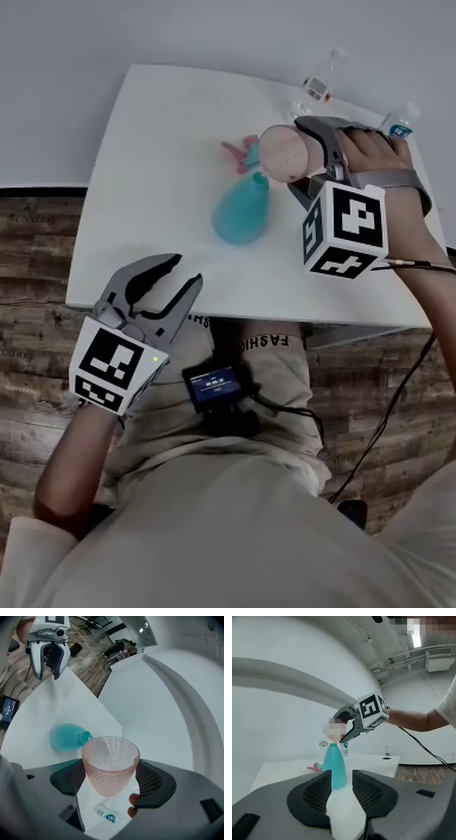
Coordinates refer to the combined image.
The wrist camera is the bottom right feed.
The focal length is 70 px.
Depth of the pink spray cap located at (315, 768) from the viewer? 31.4 cm.
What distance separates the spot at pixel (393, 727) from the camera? 222.4 cm.
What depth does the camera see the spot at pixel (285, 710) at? 51.4 cm.
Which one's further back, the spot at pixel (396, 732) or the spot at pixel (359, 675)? The spot at pixel (396, 732).
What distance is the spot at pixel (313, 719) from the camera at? 69.1 cm.
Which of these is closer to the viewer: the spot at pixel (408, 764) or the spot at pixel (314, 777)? The spot at pixel (314, 777).
